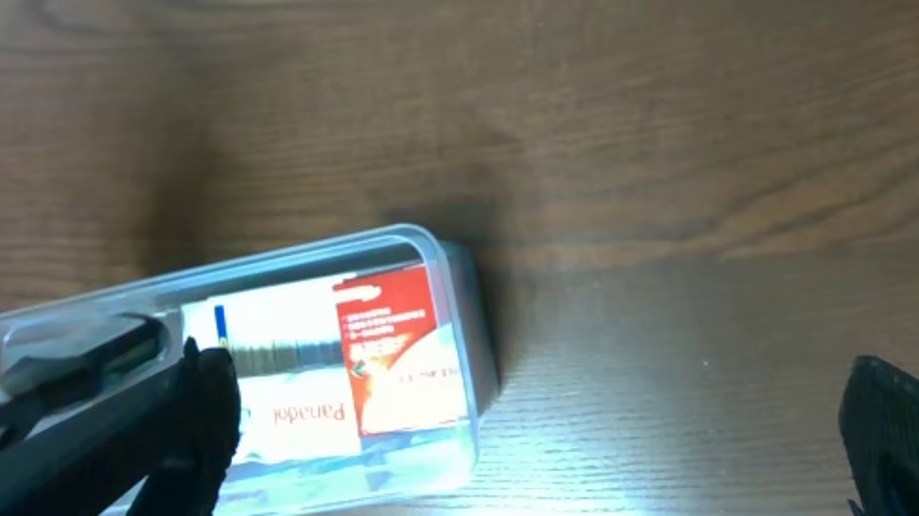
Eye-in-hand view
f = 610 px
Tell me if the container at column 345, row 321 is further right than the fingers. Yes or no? no
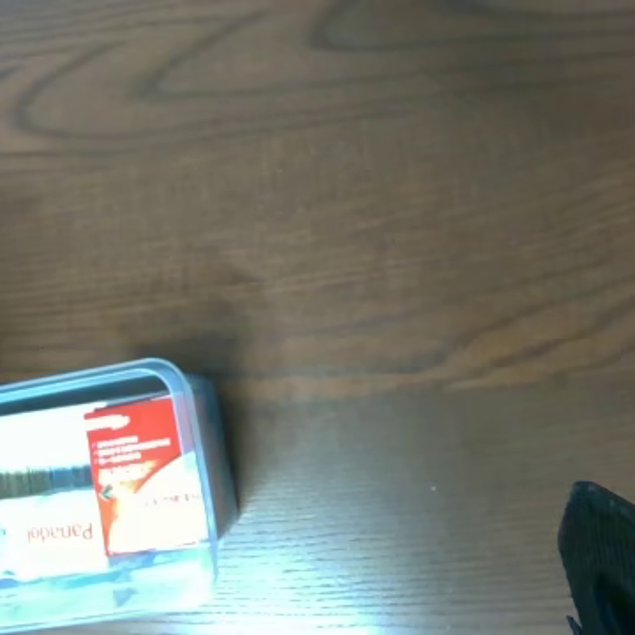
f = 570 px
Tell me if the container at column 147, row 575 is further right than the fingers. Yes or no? no
